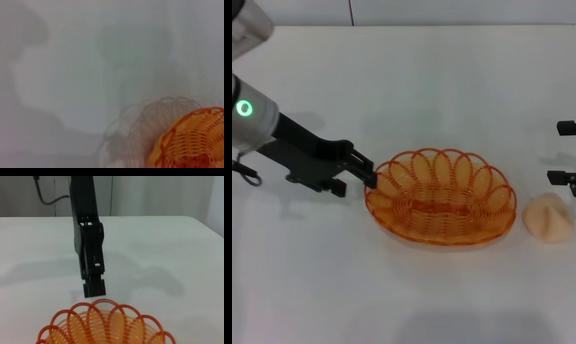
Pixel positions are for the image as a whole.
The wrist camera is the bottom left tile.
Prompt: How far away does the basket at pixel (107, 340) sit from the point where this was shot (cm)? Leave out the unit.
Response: 37.4

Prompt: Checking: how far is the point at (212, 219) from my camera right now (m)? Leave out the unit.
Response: 0.862

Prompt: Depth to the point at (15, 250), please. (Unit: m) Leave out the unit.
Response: 0.623

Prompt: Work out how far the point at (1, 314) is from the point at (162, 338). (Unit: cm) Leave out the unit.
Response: 22.2

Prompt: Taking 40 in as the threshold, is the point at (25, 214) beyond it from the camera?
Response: yes

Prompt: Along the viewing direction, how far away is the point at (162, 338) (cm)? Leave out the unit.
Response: 34.9

